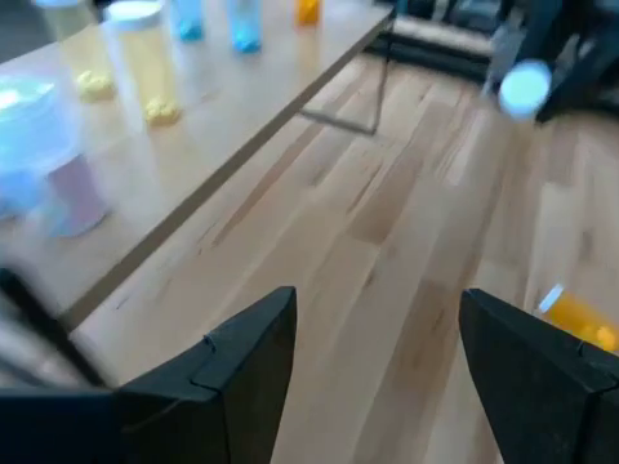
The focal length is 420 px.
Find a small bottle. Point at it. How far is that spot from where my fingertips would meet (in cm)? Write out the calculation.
Where the fingertips would meet: pixel (387, 308), depth ≈ 11.0 cm
Small bottle: pixel (71, 21), depth ≈ 23.7 cm
Forward = object depth - fingertip depth = 23.7 - 11.0 = 12.7 cm
Right of the fingertips ≈ -16.9 cm
Down from the fingertips ≈ -14.2 cm
Straight-line distance = √(forward² + right² + down²) = √(12.7² + (-16.9)² + (-14.2)²) = 25.5 cm
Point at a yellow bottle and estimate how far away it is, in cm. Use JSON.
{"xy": [570, 315], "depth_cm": 33.3}
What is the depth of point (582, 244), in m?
0.411
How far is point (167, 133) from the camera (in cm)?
24.2
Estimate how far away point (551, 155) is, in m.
0.512
